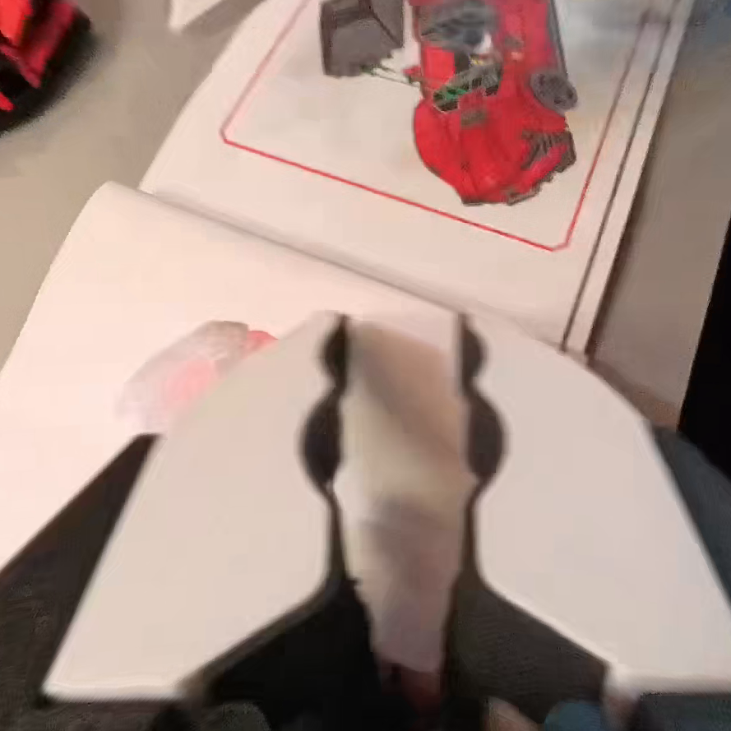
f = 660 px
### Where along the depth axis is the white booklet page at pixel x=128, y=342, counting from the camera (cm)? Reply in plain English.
Approximately 16.7 cm.

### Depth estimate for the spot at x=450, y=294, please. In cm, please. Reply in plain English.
Somewhere near 16.6 cm.

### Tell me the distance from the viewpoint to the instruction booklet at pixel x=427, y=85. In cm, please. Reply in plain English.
I'd estimate 19.2 cm.

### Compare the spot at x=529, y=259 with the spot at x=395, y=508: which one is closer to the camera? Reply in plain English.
The spot at x=395, y=508 is closer to the camera.

